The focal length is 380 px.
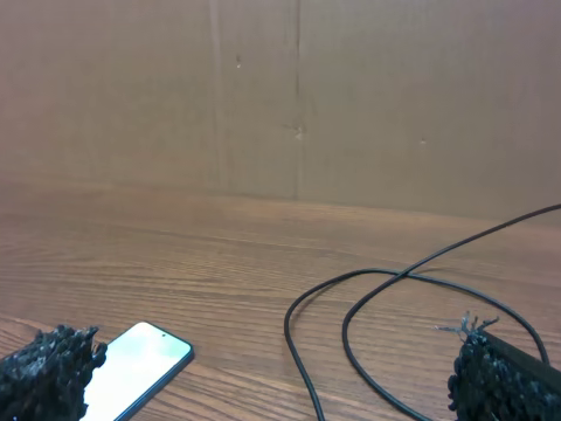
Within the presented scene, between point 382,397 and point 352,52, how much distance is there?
459 millimetres

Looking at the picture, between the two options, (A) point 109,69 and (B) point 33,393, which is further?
(A) point 109,69

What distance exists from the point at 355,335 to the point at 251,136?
1.304ft

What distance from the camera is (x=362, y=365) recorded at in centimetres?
33.3

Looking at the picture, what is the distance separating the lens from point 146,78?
66.9 cm

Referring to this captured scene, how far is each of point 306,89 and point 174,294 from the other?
1.202 feet

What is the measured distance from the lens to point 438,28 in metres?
0.51

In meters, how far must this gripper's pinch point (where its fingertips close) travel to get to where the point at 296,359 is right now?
0.25

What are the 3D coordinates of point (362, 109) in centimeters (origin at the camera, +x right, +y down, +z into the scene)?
(12.6, -15.5, 58.1)

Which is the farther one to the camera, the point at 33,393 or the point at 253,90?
the point at 253,90

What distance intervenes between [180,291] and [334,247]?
0.21 metres

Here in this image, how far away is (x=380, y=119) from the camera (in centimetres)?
58.0

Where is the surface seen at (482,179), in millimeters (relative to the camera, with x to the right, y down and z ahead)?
(303, -47, 569)

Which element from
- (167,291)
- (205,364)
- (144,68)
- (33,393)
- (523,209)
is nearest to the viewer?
(33,393)

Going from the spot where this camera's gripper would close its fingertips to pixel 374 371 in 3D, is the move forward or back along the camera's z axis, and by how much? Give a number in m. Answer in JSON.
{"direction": "forward", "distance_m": 0.232}

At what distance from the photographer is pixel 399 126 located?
1.888 feet

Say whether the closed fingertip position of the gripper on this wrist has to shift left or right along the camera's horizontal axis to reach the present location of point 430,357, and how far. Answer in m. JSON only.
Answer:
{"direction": "right", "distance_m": 0.135}

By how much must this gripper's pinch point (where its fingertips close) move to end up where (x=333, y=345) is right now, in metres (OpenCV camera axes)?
(0.051, 0.092, 0.261)

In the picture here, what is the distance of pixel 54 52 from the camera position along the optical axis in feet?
2.31

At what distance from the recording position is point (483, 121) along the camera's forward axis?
21.19 inches

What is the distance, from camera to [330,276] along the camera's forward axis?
1.501 feet

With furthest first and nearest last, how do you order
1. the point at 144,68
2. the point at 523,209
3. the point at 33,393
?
the point at 144,68
the point at 523,209
the point at 33,393

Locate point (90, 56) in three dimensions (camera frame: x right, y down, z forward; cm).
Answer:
(-34.8, -28.2, 68.7)

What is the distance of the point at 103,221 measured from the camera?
611mm

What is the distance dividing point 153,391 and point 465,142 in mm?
514

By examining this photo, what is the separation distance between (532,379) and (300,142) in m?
0.58
